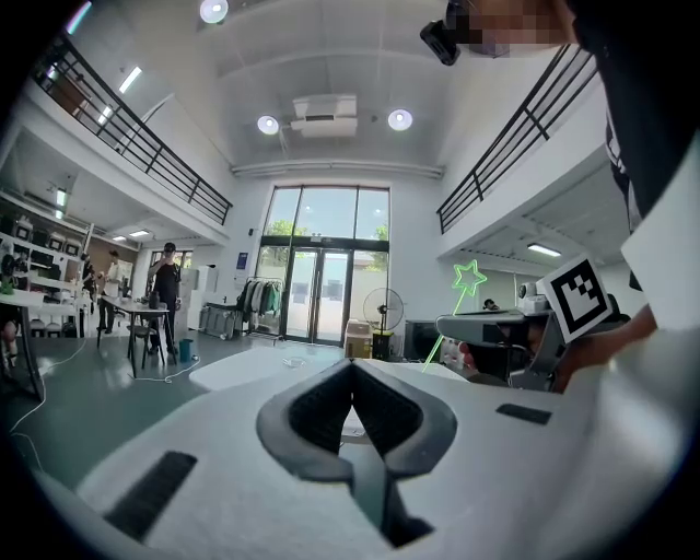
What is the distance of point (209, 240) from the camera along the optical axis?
3732 millimetres

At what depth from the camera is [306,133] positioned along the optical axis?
11.701ft

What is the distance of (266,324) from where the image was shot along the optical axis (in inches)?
168.33

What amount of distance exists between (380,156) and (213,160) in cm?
491.5

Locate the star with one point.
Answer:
(469, 279)

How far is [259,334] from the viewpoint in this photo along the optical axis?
415.3 cm

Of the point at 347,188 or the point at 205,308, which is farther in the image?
the point at 347,188

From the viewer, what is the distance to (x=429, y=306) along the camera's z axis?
3.878 m

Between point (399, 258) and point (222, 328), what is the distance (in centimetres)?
474.4

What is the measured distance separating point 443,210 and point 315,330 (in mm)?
4743

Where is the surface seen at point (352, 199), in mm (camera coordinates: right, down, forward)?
(88, -2382, 4716)

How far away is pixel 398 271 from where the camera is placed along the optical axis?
4.078 meters

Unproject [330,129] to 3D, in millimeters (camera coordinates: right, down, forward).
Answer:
(-491, -3860, 3409)

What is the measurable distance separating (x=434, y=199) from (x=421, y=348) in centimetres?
410.1

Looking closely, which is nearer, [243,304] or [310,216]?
[243,304]

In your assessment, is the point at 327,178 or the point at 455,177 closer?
the point at 455,177

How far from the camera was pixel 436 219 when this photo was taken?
4.204m

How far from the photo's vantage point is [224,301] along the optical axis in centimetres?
390.1
